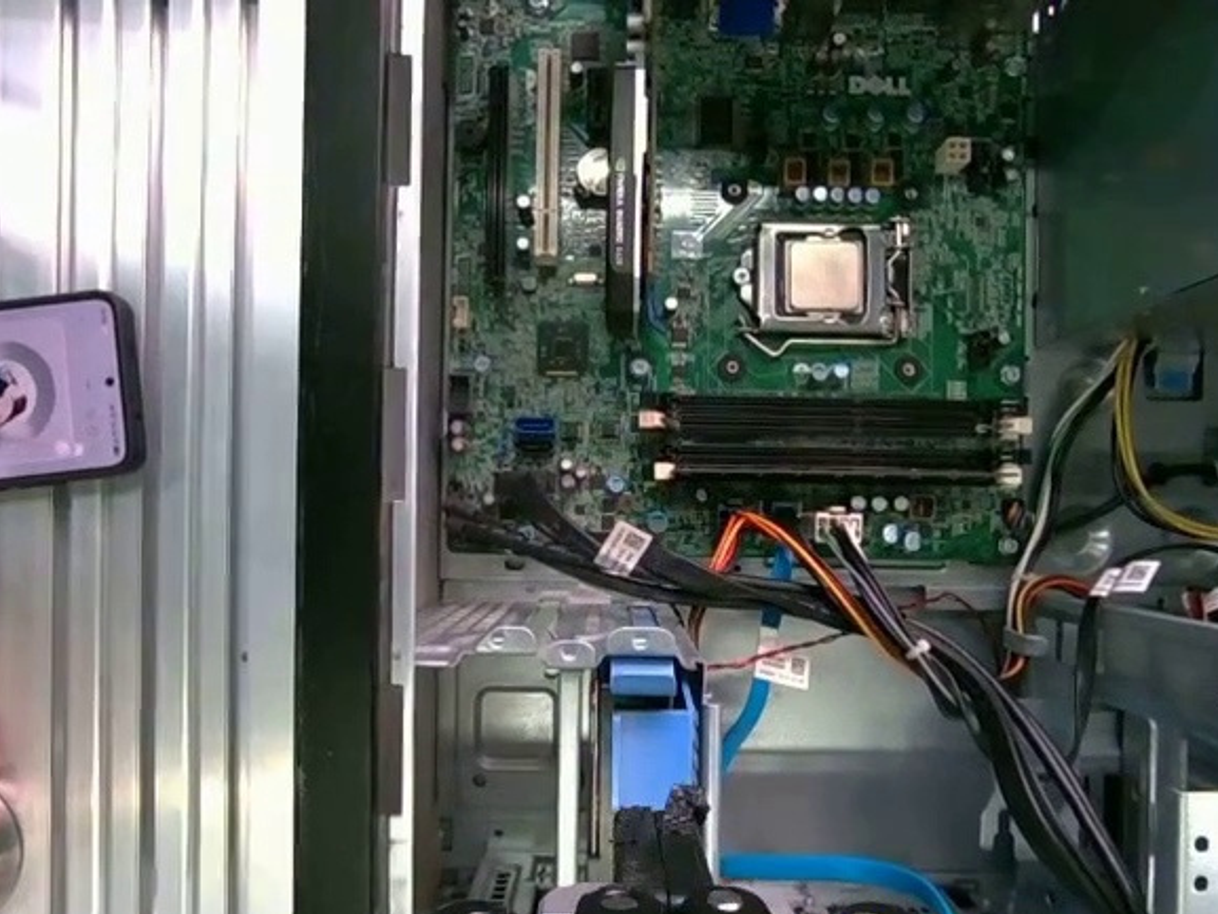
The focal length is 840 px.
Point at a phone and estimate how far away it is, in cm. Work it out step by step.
Pixel: (36, 385)
Edge pixels: (23, 300), (39, 485)
Span in pixels = sqrt((39 - 23)^2 + (485 - 300)^2) = 186 px
True span: about 8.0 cm
Distance from the camera = focal length * true span / span in pixels = 840 * 8.0 / 186 = 36.1 cm
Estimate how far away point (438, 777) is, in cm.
36.3
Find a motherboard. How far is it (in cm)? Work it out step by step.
Pixel: (739, 216)
Edge pixels: (450, 282), (1024, 282)
Span in pixels = 1024 - 450 = 574 px
True span: about 24.2 cm
Distance from the camera = focal length * true span / span in pixels = 840 * 24.2 / 574 = 35.4 cm
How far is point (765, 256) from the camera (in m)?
0.347
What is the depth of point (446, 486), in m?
0.345
